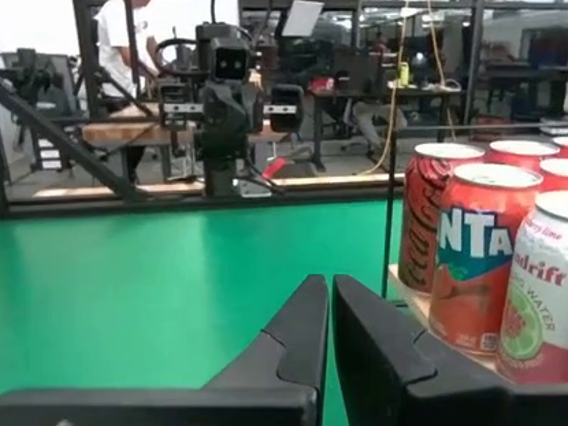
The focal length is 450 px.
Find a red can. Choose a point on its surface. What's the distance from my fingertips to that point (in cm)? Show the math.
Where the fingertips would meet: at (337, 299), depth ≈ 10.9 cm
Red can: at (438, 158), depth ≈ 34.4 cm
Ahead = object depth - fingertip depth = 34.4 - 10.9 = 23.5 cm
Right of the fingertips ≈ 10.1 cm
Down from the fingertips ≈ -6.9 cm
Total distance = sqrt(ahead^2 + right^2 + down^2) = sqrt(23.5^2 + 10.1^2 + (-6.9)^2) = 26.5 cm
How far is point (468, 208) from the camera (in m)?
0.274
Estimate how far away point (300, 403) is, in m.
0.035
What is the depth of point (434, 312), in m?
0.328
